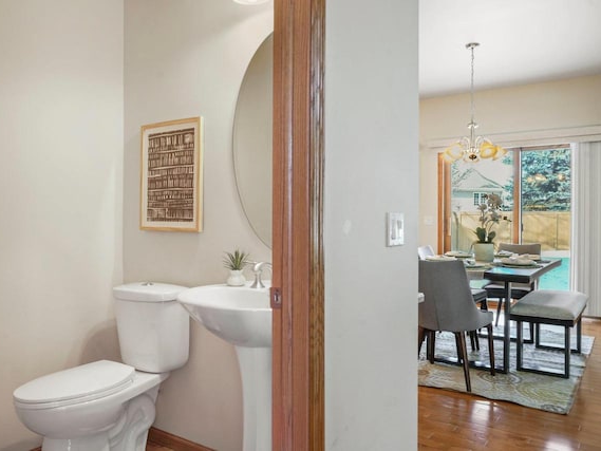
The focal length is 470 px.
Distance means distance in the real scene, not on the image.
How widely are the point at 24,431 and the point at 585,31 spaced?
4.75m

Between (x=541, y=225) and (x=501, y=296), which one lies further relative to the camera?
(x=541, y=225)

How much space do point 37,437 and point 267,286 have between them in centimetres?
136

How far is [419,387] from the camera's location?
304 cm

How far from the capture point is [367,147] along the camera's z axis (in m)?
1.36

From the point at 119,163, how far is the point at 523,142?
4662 mm

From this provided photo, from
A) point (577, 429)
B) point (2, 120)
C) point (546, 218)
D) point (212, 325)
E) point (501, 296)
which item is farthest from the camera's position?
point (546, 218)

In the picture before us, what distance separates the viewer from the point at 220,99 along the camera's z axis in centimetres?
212

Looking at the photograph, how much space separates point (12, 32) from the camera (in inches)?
82.5

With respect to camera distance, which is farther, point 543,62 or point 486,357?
point 543,62

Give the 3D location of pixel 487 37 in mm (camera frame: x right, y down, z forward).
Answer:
(1572, -1582, 3967)

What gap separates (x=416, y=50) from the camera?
1.70 meters

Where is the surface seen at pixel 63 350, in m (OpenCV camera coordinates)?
(-1.17, 0.62, 2.29)

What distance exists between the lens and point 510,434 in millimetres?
2403

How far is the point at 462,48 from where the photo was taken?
4.20 meters

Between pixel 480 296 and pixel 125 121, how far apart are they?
2879 mm

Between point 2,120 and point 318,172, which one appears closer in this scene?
point 318,172

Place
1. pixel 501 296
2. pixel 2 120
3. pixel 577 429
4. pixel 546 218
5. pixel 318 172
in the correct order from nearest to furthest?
pixel 318 172 < pixel 2 120 < pixel 577 429 < pixel 501 296 < pixel 546 218

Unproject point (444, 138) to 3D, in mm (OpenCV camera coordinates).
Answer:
(1818, -1097, 5959)

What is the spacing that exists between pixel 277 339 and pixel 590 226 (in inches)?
204

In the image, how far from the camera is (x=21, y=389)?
5.79 ft

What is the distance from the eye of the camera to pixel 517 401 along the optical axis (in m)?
2.79

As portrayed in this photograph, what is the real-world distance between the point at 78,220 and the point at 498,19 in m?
3.31
